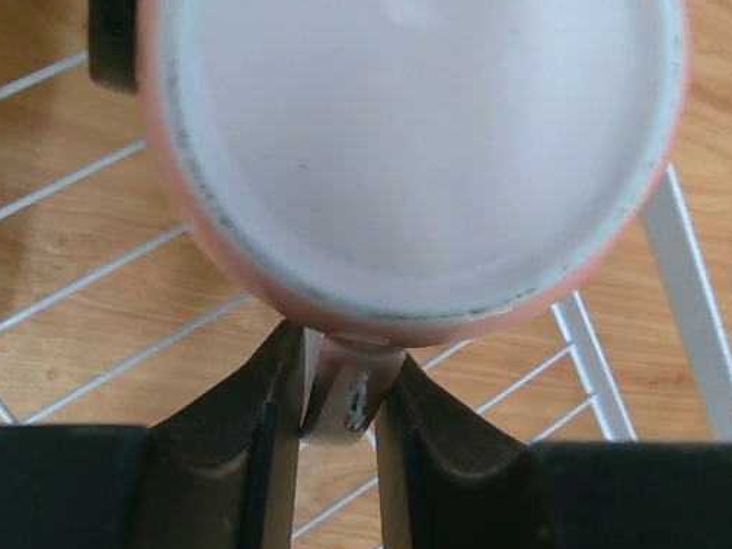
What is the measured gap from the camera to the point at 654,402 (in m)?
0.30

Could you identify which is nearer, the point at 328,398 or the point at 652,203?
the point at 328,398

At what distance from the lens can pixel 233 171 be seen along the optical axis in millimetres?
70

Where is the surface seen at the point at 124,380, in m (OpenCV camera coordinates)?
(-0.089, 0.039, 0.204)

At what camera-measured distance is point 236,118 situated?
70mm

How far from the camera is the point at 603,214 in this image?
3.15 inches

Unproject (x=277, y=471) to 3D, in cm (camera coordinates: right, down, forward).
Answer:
(-1.6, 3.4, 9.9)

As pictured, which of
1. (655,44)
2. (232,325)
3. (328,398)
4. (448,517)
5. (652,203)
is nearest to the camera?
(448,517)

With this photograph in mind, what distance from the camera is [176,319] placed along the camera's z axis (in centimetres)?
20.8

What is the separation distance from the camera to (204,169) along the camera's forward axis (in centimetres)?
6.9

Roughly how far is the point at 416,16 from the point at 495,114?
0.053 ft

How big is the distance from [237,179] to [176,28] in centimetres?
1.9

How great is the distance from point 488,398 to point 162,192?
0.550 ft

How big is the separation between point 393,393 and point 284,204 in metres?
0.05

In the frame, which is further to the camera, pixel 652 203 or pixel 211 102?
pixel 652 203

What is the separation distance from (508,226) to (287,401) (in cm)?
5.5

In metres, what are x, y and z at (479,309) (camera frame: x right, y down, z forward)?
(0.015, 0.005, 0.078)

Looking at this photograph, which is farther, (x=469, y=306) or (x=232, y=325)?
(x=232, y=325)

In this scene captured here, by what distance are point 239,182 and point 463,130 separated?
0.099 ft

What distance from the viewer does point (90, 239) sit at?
19.3 cm

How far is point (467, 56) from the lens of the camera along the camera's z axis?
74 mm

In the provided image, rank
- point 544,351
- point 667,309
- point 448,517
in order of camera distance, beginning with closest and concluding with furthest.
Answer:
point 448,517 < point 544,351 < point 667,309

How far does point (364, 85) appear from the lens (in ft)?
0.24
